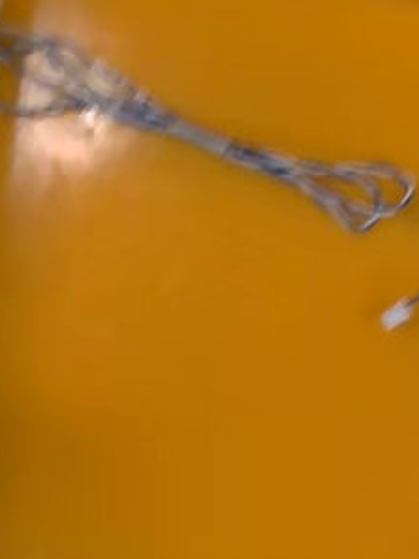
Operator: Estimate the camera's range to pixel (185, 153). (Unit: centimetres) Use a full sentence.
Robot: The image puts pixel (185, 153) at a depth of 24.0 cm.
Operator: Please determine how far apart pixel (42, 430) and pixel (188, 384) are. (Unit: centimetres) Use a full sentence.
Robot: The estimated distance from pixel (188, 384) to pixel (42, 430) is 5.2 cm.
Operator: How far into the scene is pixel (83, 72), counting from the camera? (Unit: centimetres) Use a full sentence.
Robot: The distance between the lens and pixel (83, 72) is 24.4 cm.
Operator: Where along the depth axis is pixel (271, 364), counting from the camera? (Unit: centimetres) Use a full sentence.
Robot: Looking through the camera, pixel (271, 364) is about 23.9 cm away.
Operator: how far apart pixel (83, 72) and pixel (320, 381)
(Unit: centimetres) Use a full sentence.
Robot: The actual distance between pixel (83, 72) and pixel (320, 381) is close to 12.5 cm.
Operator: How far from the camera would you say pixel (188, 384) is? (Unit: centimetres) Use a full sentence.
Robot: The distance from the camera to pixel (188, 384) comes out to 24.4 cm.
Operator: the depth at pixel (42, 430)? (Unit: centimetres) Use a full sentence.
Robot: Looking through the camera, pixel (42, 430) is about 25.4 cm away.
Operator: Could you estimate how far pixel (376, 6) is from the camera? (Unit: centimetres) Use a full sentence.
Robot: By my estimate, pixel (376, 6) is 22.8 cm from the camera.
